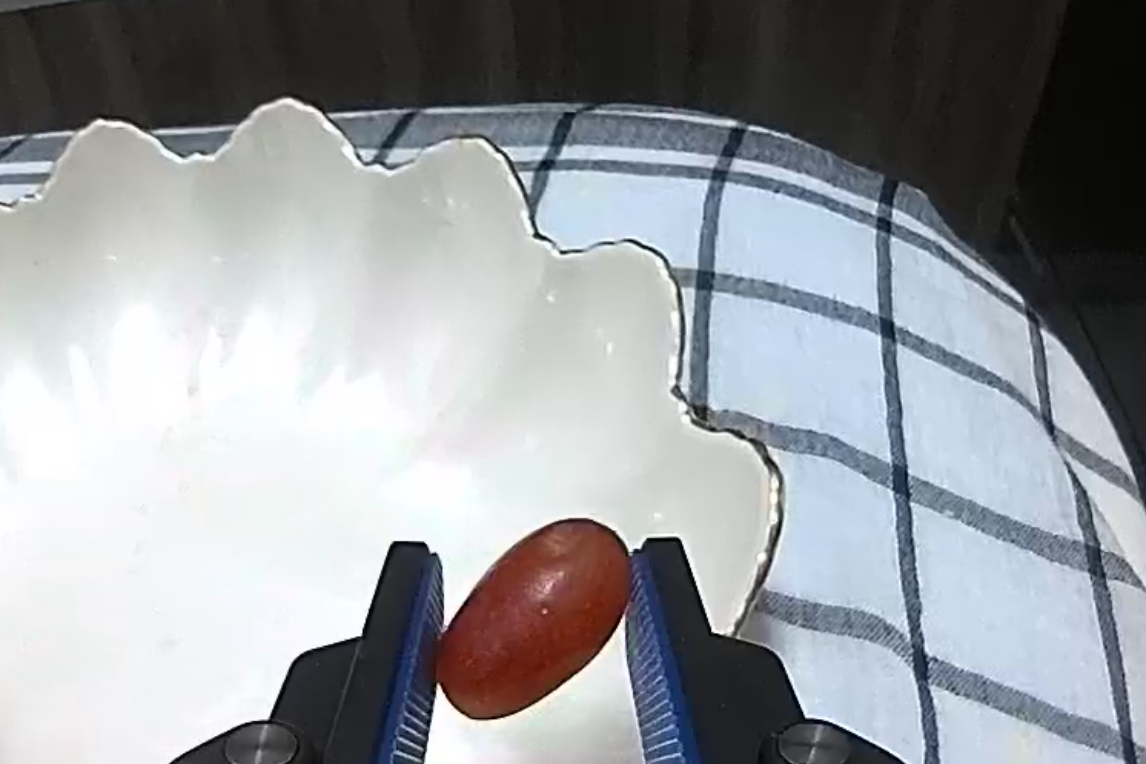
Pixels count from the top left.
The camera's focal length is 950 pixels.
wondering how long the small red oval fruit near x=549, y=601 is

Around 1.1 inches

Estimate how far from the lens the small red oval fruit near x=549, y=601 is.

Around 4.3 inches

